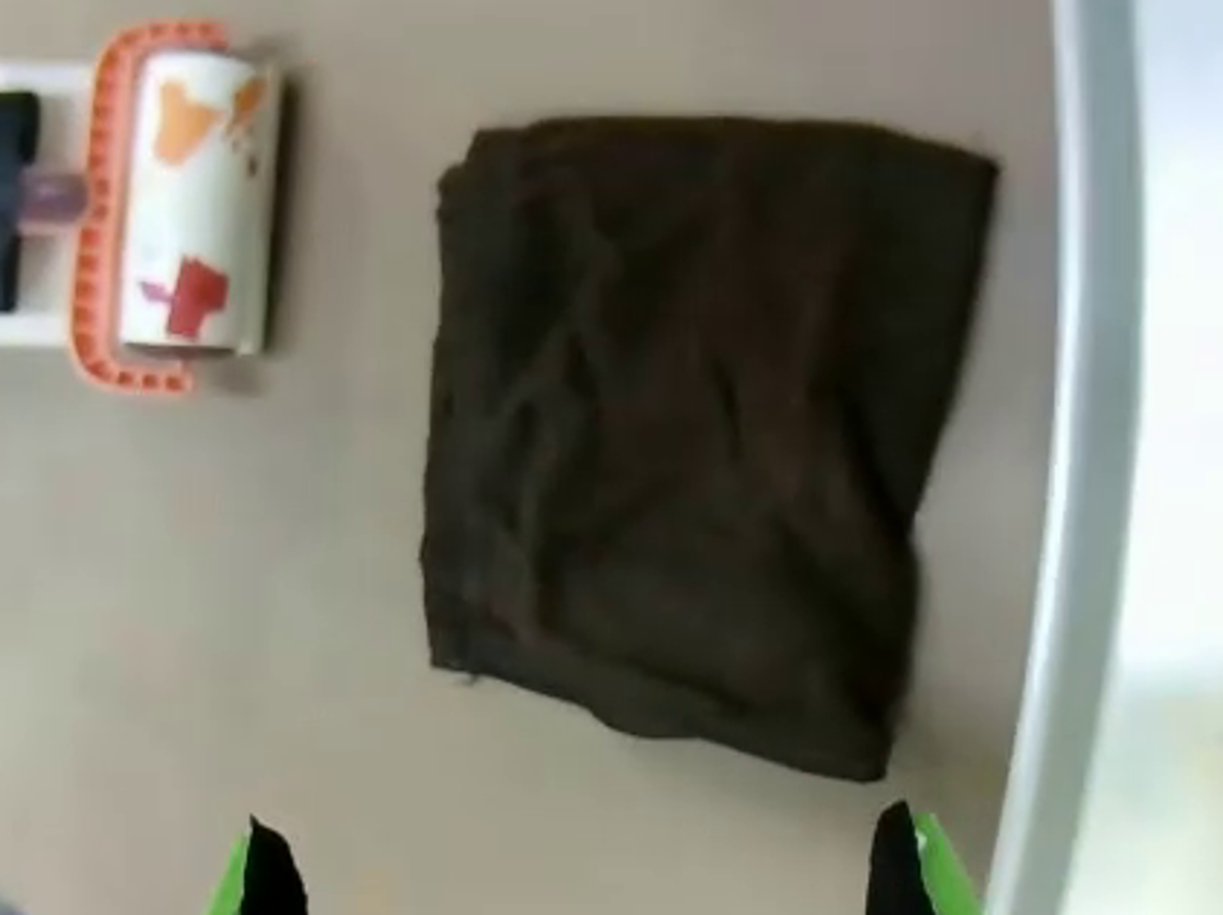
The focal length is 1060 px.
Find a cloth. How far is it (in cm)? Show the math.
Pixel: (701, 338)
Opposite edges: (619, 727), (731, 119)
Apparent size = √((731 - 619)² + (727 - 119)²) = 618 px
Actual size ≈ 16.9 cm
Distance from the camera = focal length · actual size / apparent size = 1060 · 16.9 / 618 = 29.0 cm
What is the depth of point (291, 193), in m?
0.37
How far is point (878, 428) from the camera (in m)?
0.25
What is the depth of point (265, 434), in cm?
38.8
